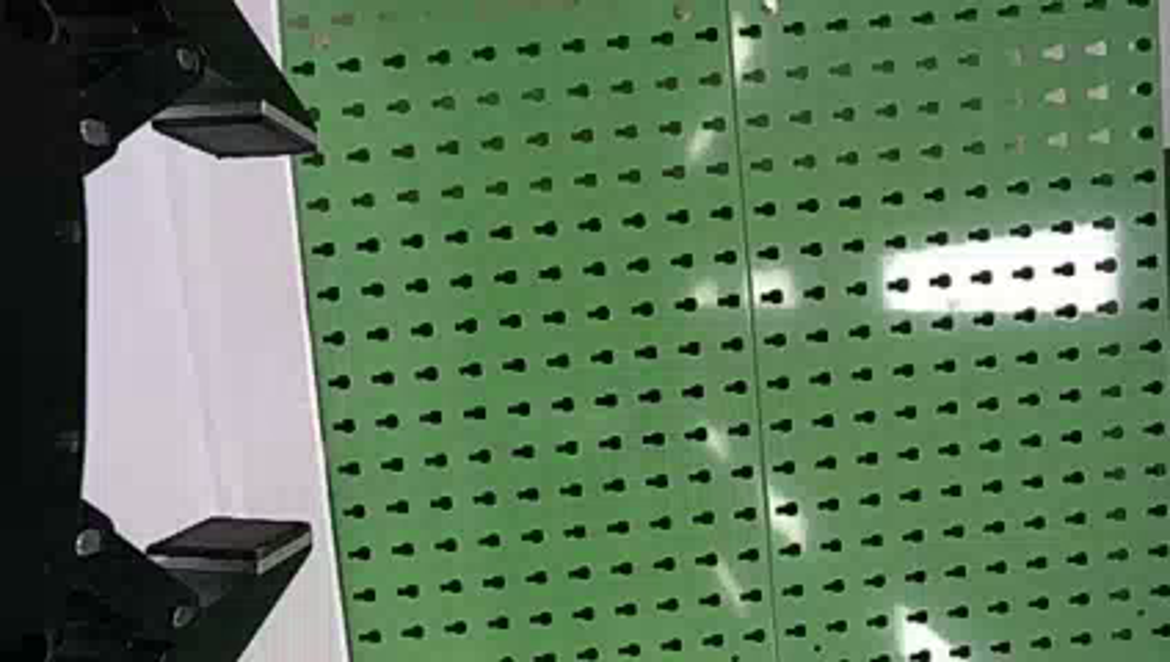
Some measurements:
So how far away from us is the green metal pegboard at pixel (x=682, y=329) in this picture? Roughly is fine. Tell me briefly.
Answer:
I'd estimate 710 millimeters.
